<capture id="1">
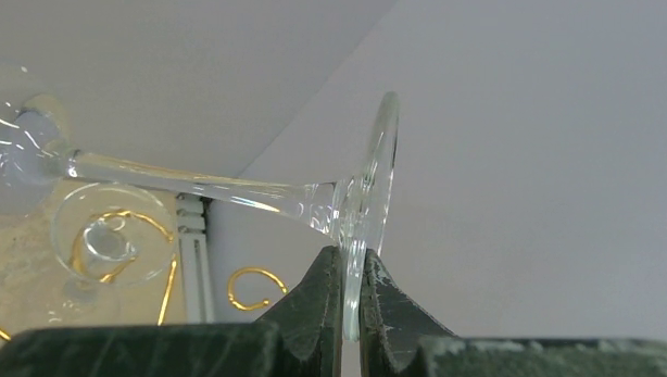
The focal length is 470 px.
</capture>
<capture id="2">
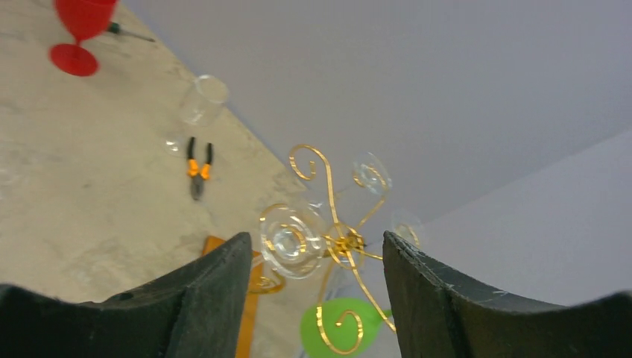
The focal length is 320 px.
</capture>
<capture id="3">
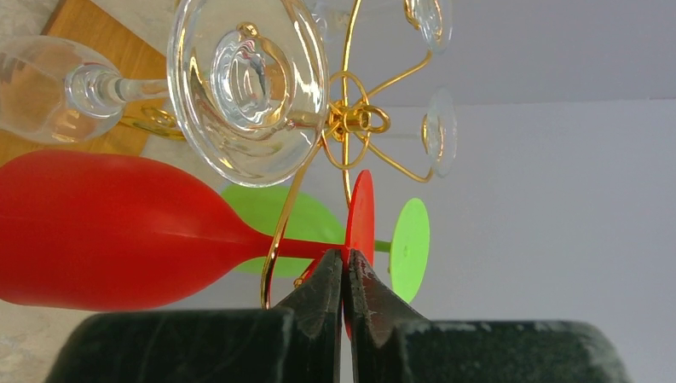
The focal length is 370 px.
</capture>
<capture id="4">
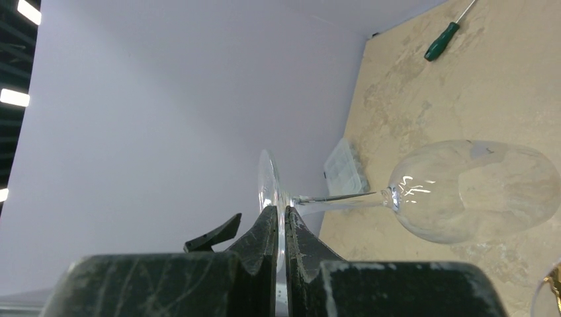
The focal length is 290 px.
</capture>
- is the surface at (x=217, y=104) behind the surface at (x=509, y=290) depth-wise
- Yes
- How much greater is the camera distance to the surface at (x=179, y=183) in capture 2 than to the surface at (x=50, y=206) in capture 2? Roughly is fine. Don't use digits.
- One hundred fifty-one millimetres
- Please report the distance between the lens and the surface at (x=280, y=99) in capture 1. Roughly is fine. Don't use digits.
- Six hundred nineteen millimetres
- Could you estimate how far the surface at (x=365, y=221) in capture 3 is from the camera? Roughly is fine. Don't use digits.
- One hundred sixty-eight millimetres
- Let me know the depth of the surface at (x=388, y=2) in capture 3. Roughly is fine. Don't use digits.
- Five hundred forty-four millimetres
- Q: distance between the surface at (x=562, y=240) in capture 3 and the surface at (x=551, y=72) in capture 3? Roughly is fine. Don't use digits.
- Two hundred fifty millimetres
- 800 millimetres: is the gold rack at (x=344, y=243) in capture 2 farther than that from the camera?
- No
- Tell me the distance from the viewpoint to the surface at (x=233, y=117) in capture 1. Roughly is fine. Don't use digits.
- Six hundred thirty-one millimetres
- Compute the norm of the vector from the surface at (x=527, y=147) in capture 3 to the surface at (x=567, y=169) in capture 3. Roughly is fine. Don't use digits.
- Sixty-four millimetres
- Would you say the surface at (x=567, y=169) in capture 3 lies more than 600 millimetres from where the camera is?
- No
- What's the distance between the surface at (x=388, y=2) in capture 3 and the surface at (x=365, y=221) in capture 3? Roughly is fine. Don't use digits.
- Four hundred eighty-one millimetres
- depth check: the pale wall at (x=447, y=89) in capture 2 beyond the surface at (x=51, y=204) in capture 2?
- Yes
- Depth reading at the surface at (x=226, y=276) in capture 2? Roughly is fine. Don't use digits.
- One hundred three millimetres
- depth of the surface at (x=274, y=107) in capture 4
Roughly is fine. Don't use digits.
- Nine hundred twenty-four millimetres
